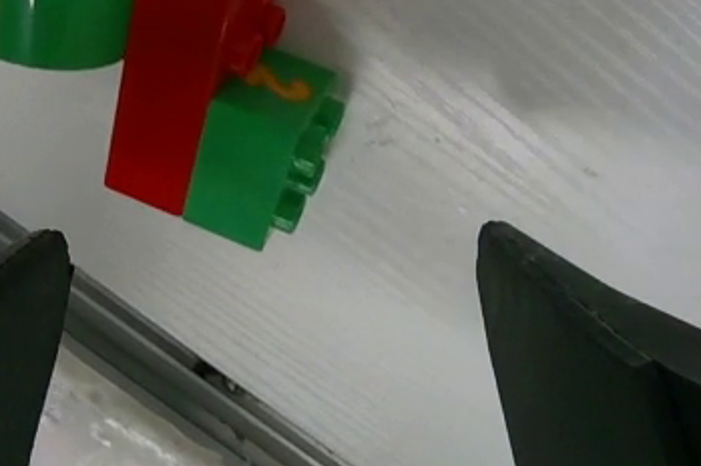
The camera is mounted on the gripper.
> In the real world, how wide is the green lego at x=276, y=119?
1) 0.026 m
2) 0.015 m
1
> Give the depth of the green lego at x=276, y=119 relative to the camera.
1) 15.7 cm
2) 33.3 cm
1
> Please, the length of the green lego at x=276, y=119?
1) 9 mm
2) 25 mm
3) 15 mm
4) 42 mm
4
